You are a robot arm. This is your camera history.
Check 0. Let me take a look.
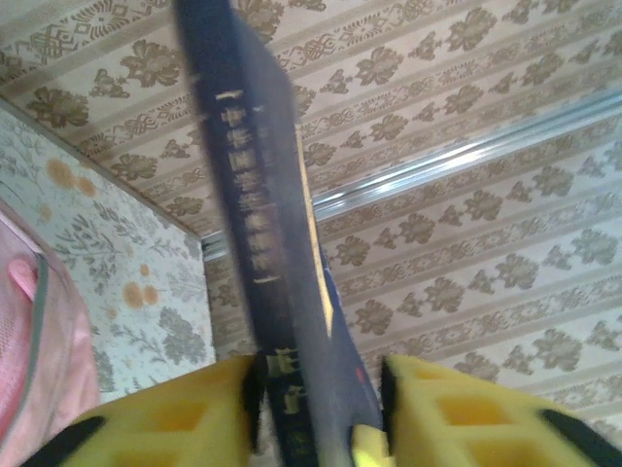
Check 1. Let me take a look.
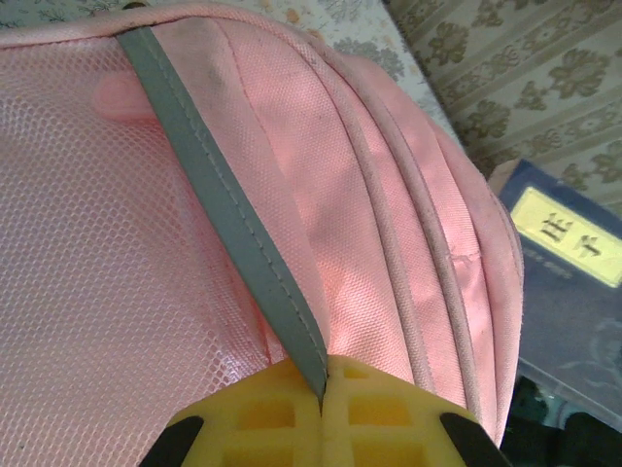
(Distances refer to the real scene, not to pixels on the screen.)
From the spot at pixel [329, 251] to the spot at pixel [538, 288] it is 8 inches.
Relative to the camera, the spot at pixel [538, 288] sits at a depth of 11 inches.
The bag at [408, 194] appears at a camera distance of 6 inches.
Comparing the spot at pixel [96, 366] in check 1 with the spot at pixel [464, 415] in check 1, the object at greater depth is the spot at pixel [96, 366] in check 1.
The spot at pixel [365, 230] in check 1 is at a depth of 5 inches.
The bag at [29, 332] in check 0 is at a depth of 9 inches.
